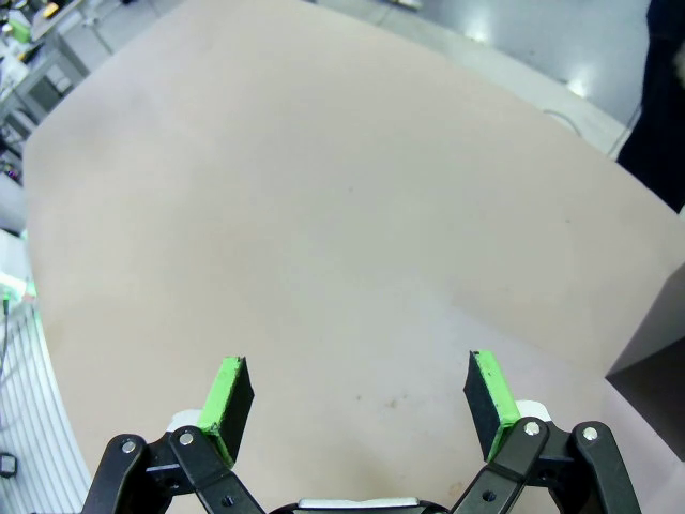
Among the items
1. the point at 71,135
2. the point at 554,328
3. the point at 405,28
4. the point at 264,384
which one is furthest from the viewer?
the point at 405,28

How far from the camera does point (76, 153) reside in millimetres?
535

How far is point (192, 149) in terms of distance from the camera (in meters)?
0.45

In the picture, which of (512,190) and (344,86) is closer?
(512,190)

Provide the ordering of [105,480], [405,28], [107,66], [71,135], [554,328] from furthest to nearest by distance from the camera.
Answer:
[405,28], [107,66], [71,135], [554,328], [105,480]

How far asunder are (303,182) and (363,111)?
10.8 cm

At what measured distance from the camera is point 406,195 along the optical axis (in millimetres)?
345

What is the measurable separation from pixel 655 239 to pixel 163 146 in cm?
57.3

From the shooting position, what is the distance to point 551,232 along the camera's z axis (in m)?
0.30

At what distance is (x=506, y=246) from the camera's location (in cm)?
30.3

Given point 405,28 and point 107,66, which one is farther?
point 405,28

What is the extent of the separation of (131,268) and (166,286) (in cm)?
6.4

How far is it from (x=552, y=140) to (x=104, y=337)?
19.95 inches

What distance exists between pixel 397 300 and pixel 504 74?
1.59 m

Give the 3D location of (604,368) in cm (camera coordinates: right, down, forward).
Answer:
(19.9, 7.8, 24.3)

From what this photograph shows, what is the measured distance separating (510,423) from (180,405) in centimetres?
30.0

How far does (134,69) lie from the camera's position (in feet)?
2.00

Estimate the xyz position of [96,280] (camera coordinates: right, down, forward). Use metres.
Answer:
(-0.290, 0.016, 0.398)

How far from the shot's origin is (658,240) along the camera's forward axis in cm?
26.8

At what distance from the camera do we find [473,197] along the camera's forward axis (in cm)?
32.9

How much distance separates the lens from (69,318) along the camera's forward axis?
1.267 feet

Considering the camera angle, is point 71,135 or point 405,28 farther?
point 405,28

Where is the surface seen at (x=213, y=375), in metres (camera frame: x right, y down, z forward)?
(-0.111, 0.094, 0.316)
